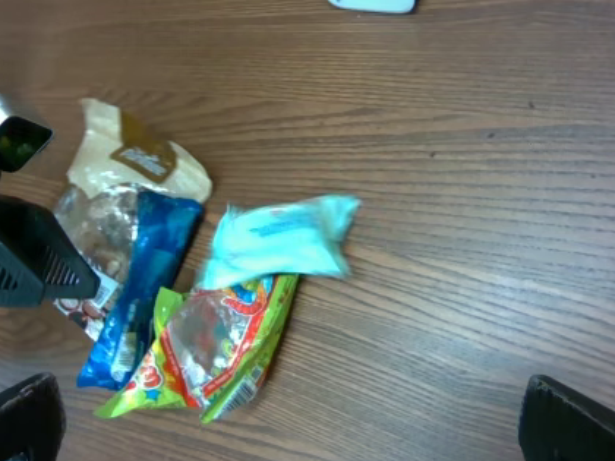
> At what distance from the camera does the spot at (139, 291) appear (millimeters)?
435
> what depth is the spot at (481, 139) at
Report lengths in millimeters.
376
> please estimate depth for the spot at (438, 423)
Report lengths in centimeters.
35
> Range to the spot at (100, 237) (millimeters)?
455
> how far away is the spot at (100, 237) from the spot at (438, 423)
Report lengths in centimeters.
34
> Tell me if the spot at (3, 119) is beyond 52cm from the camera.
no
